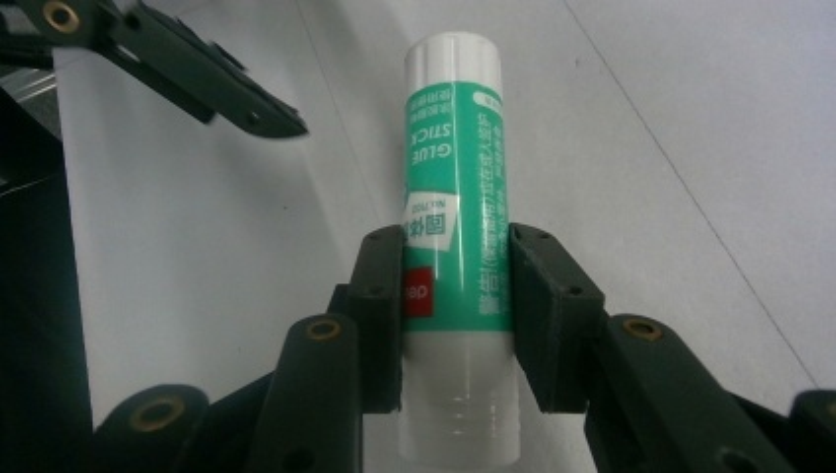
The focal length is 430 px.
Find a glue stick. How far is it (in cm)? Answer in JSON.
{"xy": [460, 406], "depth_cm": 7.3}
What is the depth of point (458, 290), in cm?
7.6
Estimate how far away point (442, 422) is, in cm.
7.3
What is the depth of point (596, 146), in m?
0.138
